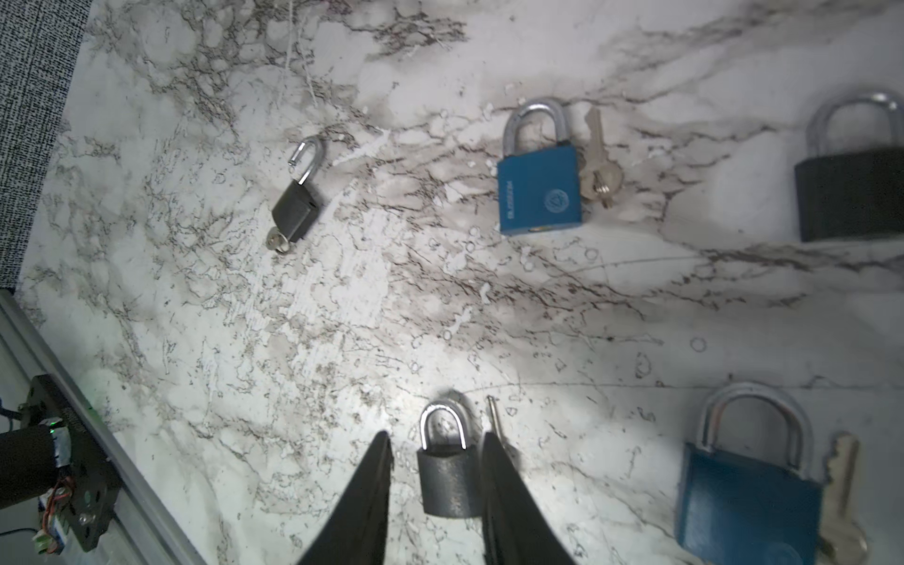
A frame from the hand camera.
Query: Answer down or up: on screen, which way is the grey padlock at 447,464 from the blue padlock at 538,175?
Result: down
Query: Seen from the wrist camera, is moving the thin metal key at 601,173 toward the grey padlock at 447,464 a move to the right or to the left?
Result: left
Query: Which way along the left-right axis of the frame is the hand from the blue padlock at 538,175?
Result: left
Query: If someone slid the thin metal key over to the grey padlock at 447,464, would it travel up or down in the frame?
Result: down
